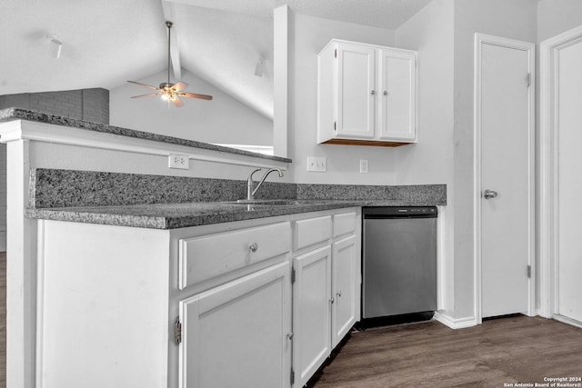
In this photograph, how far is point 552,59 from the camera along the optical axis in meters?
2.34

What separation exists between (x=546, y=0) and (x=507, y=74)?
2.03 feet

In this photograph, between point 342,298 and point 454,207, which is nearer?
point 342,298

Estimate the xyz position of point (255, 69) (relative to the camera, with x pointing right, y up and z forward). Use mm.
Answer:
(-520, 1805, 4770)

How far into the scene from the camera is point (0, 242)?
4934 mm

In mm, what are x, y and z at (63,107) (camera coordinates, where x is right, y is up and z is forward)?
(-3748, 1421, 5418)

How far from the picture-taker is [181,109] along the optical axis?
627 centimetres

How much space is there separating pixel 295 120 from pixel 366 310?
1.46 meters

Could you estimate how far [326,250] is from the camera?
161cm

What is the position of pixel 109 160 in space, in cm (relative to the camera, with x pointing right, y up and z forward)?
(-71, 13, 129)

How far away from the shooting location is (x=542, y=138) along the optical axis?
237 cm

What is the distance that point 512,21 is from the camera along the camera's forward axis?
236 cm

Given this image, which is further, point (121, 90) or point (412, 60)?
point (121, 90)

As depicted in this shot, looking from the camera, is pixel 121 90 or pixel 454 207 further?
pixel 121 90

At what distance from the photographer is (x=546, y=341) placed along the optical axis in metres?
1.96

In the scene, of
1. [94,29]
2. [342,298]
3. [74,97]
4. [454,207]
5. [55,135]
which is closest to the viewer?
[55,135]

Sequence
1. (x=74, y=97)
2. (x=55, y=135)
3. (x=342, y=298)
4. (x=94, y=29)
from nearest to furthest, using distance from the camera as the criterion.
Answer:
(x=55, y=135)
(x=342, y=298)
(x=94, y=29)
(x=74, y=97)

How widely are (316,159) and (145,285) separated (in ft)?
6.52

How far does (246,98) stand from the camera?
6.23m

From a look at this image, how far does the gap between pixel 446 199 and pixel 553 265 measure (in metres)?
0.94

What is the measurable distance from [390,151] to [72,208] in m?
2.39

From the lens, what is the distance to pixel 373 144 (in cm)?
265

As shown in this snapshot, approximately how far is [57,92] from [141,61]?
1.47 m
